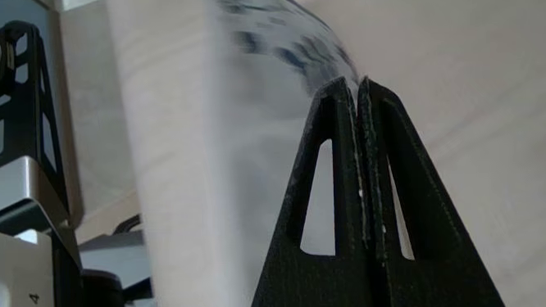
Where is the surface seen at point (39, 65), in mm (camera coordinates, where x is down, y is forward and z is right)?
(-110, 667, -287)

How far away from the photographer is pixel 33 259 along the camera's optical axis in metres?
0.520

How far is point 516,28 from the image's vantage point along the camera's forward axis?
0.756ft

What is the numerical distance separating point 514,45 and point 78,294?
0.490 meters

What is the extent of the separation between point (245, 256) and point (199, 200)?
4.3 centimetres

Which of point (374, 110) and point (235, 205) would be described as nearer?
point (374, 110)

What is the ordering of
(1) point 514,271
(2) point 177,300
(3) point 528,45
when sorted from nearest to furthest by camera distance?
(1) point 514,271, (3) point 528,45, (2) point 177,300

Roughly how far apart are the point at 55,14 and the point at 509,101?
1.835 m

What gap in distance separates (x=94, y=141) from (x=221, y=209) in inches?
51.80

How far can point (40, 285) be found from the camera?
51.7 cm

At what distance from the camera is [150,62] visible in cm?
33.2

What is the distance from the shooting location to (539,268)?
0.189 m

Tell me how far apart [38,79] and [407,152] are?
0.639m

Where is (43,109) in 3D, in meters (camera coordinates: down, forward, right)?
(-0.054, 0.636, -0.268)

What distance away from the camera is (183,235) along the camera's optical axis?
26.9cm

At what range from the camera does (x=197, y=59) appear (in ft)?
1.031

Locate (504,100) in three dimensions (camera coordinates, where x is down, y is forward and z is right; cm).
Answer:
(-2.3, 22.0, 10.0)

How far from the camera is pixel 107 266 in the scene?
36.45 inches

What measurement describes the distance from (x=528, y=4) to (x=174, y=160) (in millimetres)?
196

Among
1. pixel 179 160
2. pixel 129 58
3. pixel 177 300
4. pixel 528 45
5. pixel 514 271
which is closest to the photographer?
pixel 514 271

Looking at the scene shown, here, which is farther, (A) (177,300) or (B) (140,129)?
(B) (140,129)

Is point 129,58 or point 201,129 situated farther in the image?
point 129,58

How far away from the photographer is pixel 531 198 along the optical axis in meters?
0.200
